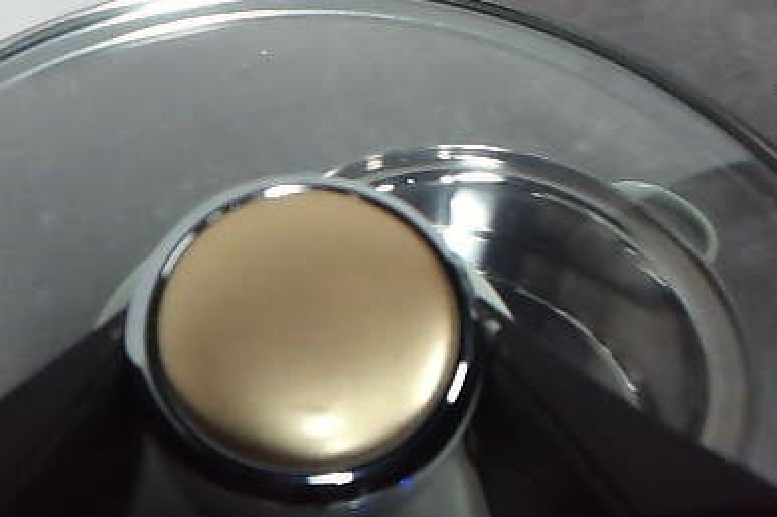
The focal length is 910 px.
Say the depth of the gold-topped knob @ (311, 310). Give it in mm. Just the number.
102
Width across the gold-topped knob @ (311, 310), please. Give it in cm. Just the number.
3.4
